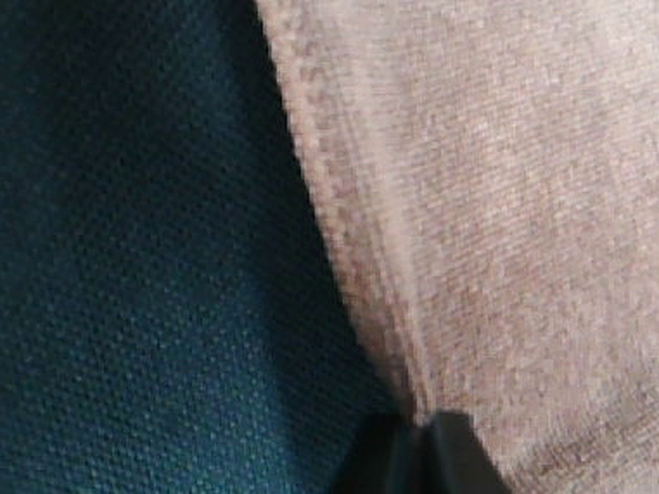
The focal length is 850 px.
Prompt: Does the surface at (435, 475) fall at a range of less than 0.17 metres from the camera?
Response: yes

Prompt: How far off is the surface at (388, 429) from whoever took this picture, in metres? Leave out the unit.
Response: 0.109

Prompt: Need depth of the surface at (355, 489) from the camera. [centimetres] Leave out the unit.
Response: 9.4

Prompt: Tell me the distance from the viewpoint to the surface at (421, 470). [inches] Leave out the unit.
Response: 4.0

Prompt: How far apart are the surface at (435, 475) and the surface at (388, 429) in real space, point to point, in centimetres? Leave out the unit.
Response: 1.3

